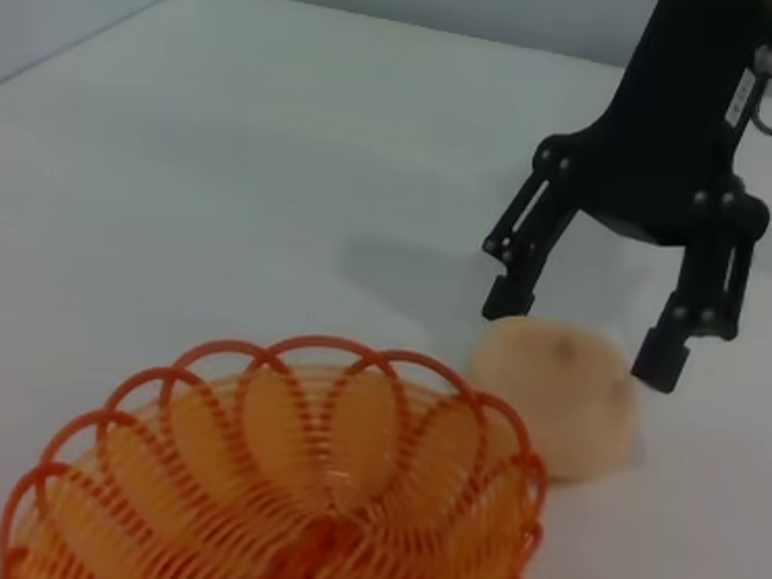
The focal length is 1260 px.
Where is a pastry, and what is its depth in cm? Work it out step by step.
Location: (556, 407)
Edge pixels: (504, 319), (627, 464)
Size in pixels = sqrt((627 - 504)^2 + (464 - 319)^2) = 190 px
Real size ≈ 6.8 cm
Depth = focal length * real size / size in pixels = 1260 * 6.8 / 190 = 45.1 cm
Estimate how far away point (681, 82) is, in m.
0.454
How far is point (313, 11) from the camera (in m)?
0.946
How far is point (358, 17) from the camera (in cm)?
94.4
